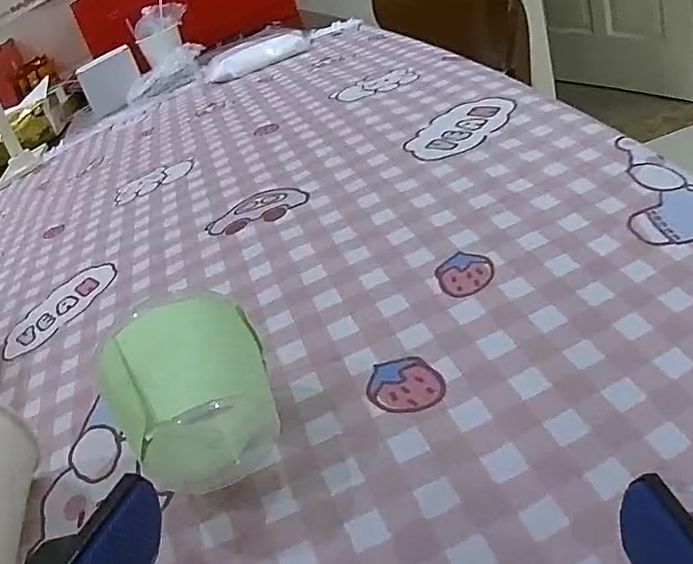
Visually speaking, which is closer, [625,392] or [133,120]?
[625,392]

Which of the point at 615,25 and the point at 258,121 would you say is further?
the point at 615,25

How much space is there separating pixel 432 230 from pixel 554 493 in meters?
0.16

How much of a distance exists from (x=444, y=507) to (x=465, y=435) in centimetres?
2.8

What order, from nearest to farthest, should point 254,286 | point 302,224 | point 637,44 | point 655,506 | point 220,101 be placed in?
point 655,506, point 254,286, point 302,224, point 220,101, point 637,44

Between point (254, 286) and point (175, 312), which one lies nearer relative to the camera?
point (175, 312)

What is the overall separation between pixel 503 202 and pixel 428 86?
218mm

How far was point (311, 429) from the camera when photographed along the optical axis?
8.17 inches

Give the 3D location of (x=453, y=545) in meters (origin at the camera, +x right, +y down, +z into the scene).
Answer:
(0.030, 0.076, 0.154)

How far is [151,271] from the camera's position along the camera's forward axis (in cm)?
34.7

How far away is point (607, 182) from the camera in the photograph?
27.8cm

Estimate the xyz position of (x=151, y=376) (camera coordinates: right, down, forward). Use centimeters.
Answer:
(-6.1, 2.9, 17.2)

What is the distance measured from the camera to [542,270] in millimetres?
239

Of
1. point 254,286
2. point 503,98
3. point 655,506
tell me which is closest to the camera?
point 655,506

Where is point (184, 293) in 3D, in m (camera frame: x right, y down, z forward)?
(-0.090, 0.006, 0.312)

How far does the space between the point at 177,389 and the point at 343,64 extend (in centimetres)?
52.1

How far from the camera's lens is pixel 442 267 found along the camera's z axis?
262 millimetres

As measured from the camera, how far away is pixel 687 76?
183.0cm

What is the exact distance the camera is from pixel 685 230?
229mm

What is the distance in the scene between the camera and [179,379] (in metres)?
0.17

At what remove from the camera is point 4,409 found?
20.0 cm

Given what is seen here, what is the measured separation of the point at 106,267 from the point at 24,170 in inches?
19.13

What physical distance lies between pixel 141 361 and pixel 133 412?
17 mm
